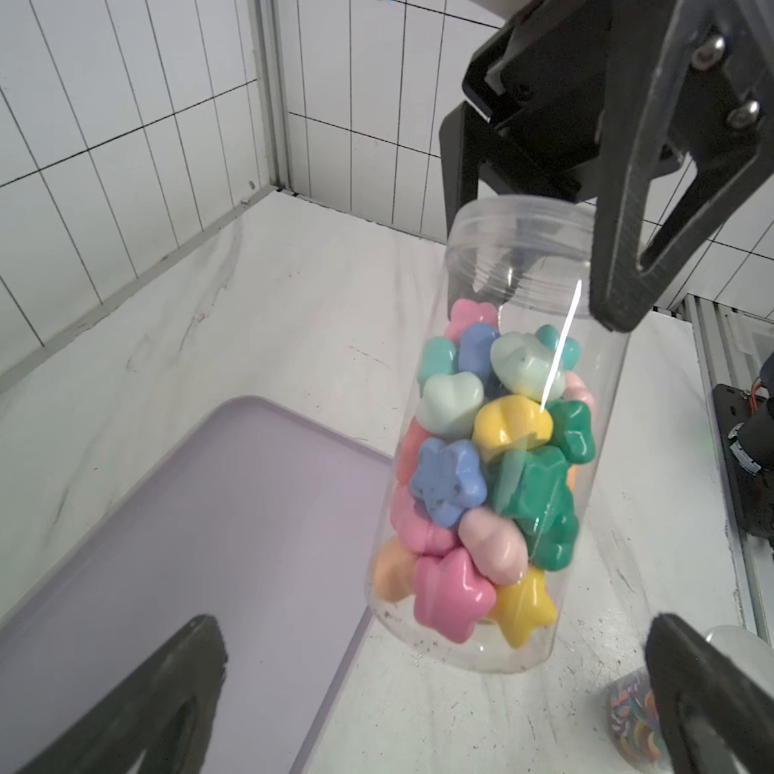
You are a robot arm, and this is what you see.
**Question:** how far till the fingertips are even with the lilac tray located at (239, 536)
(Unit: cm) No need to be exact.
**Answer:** 20 cm

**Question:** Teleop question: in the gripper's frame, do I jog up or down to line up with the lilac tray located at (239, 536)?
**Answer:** Down

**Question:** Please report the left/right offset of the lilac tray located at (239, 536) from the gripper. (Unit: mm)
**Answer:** Left 148 mm

